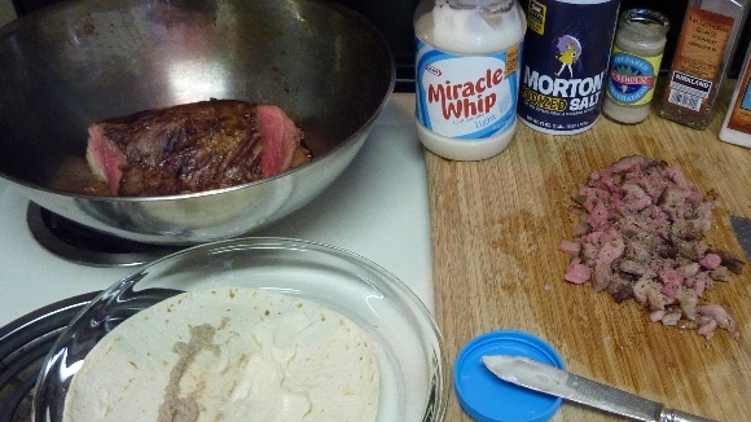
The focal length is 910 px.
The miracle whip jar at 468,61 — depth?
~0.703m

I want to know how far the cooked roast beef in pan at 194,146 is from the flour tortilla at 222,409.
~0.232m

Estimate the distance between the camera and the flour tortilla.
~0.580m

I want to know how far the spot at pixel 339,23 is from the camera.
~0.738m

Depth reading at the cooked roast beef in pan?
~0.712m

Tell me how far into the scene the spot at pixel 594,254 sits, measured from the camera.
~0.684m

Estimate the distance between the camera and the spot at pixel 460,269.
~0.672m

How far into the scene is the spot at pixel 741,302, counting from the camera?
~0.671m

